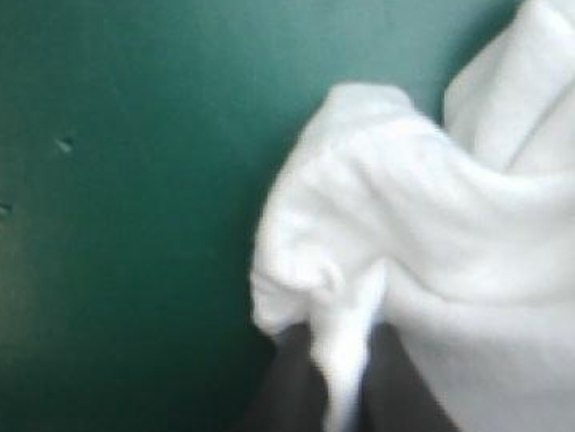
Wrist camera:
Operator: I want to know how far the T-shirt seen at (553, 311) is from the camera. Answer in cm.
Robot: 11.7
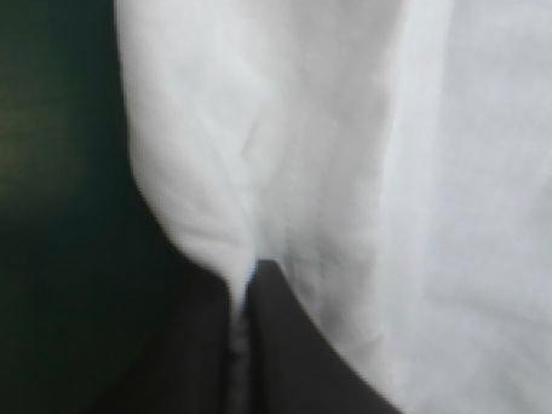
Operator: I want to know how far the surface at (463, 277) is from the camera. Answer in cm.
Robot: 13.8
